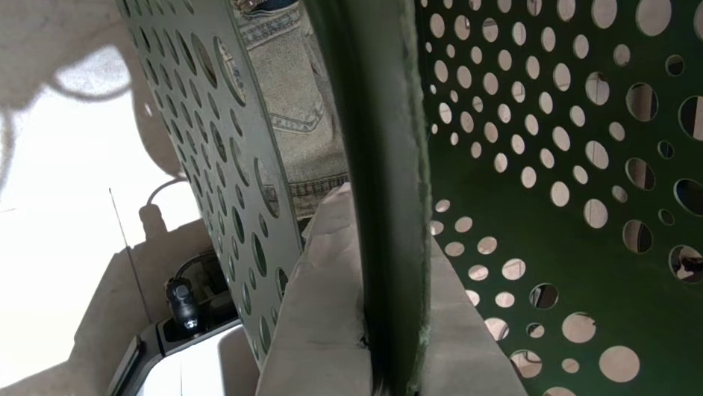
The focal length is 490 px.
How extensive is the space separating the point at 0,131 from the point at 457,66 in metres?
0.68

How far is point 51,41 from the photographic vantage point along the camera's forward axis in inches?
26.88

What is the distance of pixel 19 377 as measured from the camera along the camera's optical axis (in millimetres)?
696

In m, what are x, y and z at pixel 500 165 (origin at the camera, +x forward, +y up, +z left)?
(0.277, 0.018, -0.083)

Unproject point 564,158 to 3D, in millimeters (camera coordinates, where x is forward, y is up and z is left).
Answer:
(240, 19, -102)

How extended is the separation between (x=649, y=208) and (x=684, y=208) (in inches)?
0.56

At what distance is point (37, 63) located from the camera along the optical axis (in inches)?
26.65

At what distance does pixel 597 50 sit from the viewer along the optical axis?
213mm

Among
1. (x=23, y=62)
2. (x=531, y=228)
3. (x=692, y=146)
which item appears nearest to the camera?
(x=692, y=146)

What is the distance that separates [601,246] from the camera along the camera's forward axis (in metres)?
0.23

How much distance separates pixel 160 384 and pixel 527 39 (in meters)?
0.52

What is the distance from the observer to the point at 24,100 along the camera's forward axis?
674 millimetres

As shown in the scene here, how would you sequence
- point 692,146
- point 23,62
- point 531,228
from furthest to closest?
1. point 23,62
2. point 531,228
3. point 692,146

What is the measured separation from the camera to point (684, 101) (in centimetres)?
19.0

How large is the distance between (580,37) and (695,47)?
4.5 cm

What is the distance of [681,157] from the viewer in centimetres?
19.3

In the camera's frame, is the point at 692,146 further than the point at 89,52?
No

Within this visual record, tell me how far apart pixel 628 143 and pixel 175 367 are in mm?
511

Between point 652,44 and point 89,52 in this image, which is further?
point 89,52

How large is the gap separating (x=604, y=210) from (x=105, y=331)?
2.483 feet

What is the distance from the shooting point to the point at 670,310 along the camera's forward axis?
203mm

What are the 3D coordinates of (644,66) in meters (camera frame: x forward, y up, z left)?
(0.198, 0.051, -0.114)

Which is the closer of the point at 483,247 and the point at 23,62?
the point at 483,247
